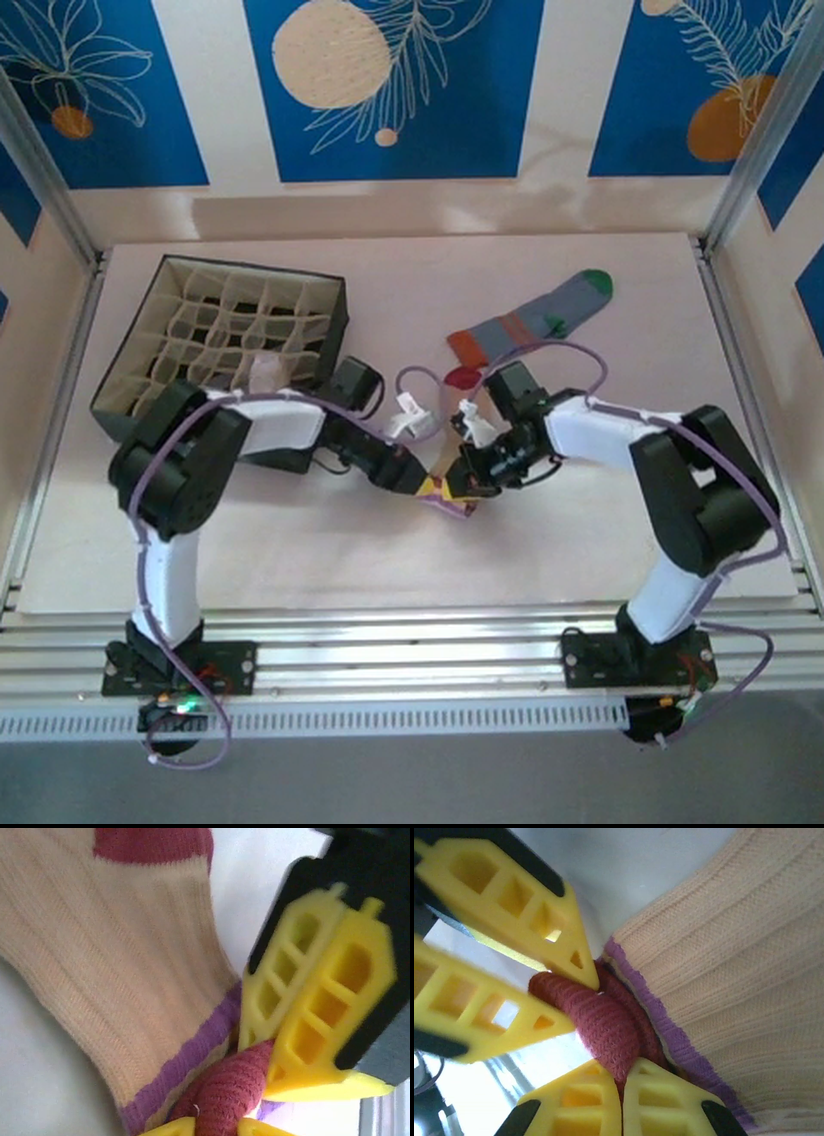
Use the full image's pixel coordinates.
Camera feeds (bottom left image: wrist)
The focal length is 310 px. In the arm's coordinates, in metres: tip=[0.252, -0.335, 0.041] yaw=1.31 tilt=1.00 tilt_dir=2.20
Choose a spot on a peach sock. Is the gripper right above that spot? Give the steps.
Peach sock: pixel (115, 971)
Spot straight below the gripper: (165, 1129)
Offset right in the picture ≈ -0.026 m
Offset up in the picture ≈ 0.053 m
Picture right, in the arm's axes = (cos(yaw), sin(yaw)) = (cos(1.31), sin(1.31)) = (0.258, 0.966)
Picture up, in the arm's axes = (-sin(yaw), cos(yaw)) = (-0.966, 0.258)
Move = offset right × picture right + offset up × picture up = -0.026 × (0.258, 0.966) + 0.053 × (-0.966, 0.258) = (-0.058, -0.011) m
New position = tip + move = (0.252, -0.335) + (-0.058, -0.011) = (0.194, -0.346) m
Distance to move = √((-0.058)² + (-0.011)²) = 0.059 m
Lined up (within 0.02 m)? 0.059 ≥ 0.02, so no
